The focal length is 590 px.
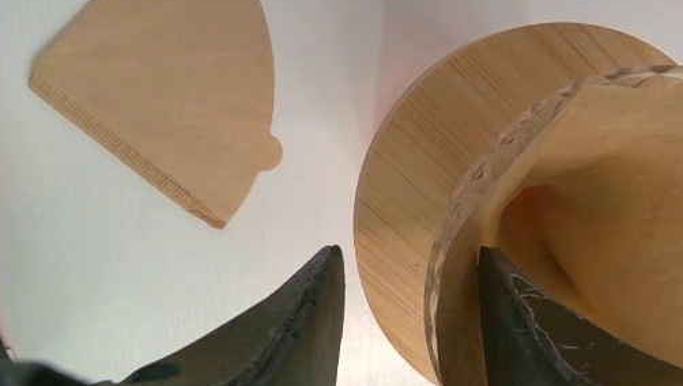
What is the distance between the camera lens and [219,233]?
12.30 inches

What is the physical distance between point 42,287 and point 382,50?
21.0 centimetres

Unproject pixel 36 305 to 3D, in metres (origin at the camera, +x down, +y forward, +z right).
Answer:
(0.057, 0.318, -0.154)

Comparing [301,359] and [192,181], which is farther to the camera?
[192,181]

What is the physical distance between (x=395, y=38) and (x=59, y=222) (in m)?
0.19

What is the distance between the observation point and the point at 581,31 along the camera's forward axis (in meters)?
0.15

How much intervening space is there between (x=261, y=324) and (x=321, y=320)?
0.050 feet

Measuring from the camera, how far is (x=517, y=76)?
15.8 centimetres

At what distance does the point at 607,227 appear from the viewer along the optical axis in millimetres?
163

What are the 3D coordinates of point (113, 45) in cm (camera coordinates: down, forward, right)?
(-7.1, 29.3, -10.7)

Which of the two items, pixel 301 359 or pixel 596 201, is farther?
pixel 596 201

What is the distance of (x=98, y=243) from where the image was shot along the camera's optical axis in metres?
0.31

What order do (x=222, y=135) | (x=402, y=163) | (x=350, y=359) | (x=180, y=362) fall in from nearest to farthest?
(x=180, y=362)
(x=402, y=163)
(x=222, y=135)
(x=350, y=359)

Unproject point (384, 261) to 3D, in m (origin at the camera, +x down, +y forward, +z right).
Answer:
(0.020, 0.167, 0.013)

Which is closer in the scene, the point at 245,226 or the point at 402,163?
the point at 402,163

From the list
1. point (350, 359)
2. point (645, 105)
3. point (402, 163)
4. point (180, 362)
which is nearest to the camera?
point (180, 362)

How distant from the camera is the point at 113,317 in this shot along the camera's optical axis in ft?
1.05

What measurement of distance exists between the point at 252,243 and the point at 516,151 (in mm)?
214

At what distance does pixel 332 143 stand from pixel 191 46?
8.3 cm

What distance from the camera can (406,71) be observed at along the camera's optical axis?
29.7 centimetres

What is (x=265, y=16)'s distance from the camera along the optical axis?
0.958 ft

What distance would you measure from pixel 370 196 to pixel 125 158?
180mm

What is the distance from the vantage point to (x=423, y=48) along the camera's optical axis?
29.6 centimetres
